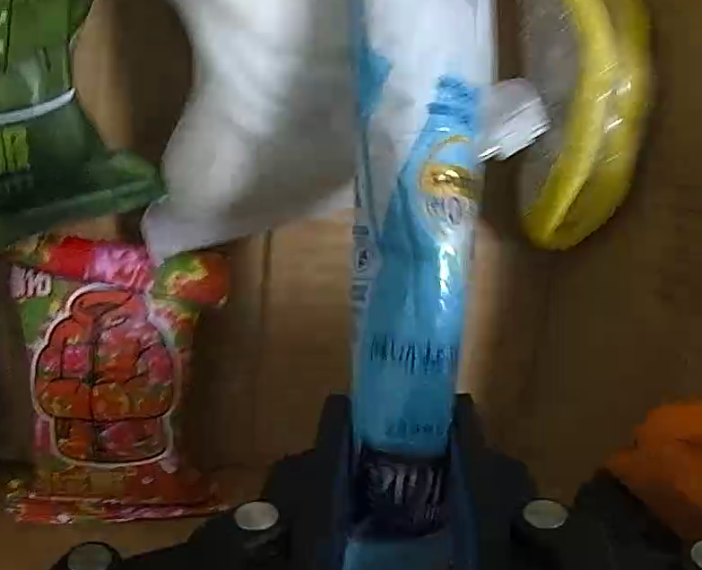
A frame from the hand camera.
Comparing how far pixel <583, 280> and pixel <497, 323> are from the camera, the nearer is pixel <583, 280>.
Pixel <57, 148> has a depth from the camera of 12.8cm.
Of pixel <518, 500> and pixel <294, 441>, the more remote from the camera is pixel <294, 441>.
